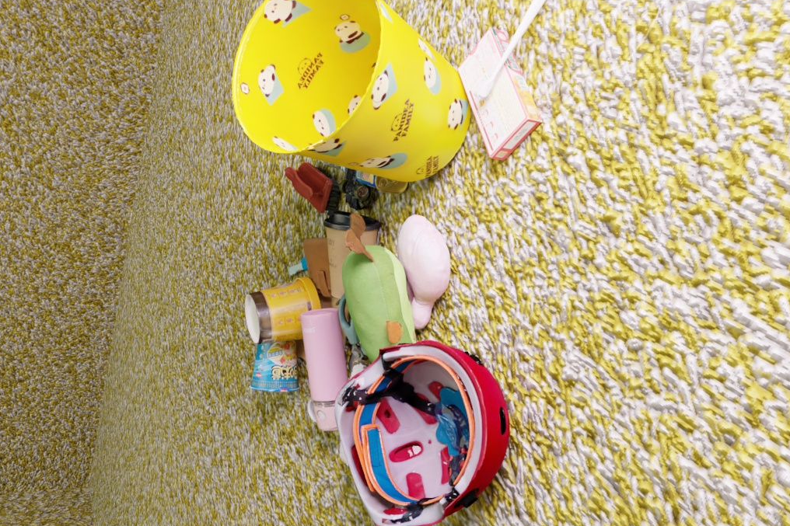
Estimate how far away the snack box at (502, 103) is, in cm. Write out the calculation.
Opposite edges: (477, 43), (518, 146)
Actual size across the view ≈ 14.1 cm
Size in pixels = sqrt((518 - 477)^2 + (146 - 43)^2) = 111 px
Focal length ≈ 710 px
Depth = focal length * actual size / size in pixels = 710 * 14.1 / 111 = 90.2 cm
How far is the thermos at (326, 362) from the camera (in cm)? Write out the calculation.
Opposite edges: (321, 309), (331, 431)
Actual size across the view ≈ 20.5 cm
Size in pixels = sqrt((331 - 321)^2 + (431 - 309)^2) = 122 px
Depth = focal length * actual size / size in pixels = 710 * 20.5 / 122 = 119.3 cm
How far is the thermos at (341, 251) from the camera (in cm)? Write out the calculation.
Opposite edges: (330, 214), (337, 299)
Actual size across the view ≈ 14.0 cm
Size in pixels = sqrt((337 - 330)^2 + (299 - 214)^2) = 85 px
Depth = focal length * actual size / size in pixels = 710 * 14.0 / 85 = 116.9 cm
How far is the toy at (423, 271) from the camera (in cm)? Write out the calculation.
Opposite edges: (406, 219), (430, 319)
Actual size across the view ≈ 14.6 cm
Size in pixels = sqrt((430 - 406)^2 + (319 - 219)^2) = 103 px
Depth = focal length * actual size / size in pixels = 710 * 14.6 / 103 = 100.6 cm
